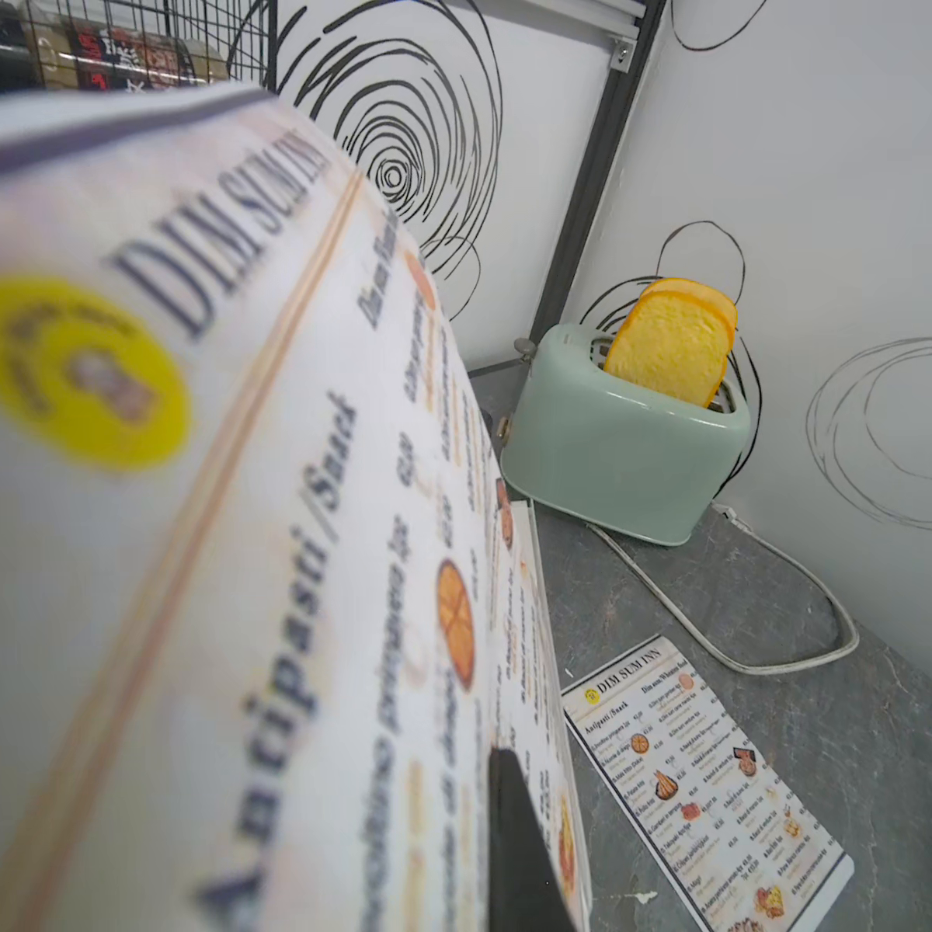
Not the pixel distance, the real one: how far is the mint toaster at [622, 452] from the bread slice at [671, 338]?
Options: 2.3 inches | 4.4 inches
4.4 inches
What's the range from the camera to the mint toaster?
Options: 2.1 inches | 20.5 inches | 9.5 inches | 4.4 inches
20.5 inches
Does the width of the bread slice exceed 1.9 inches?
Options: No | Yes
Yes
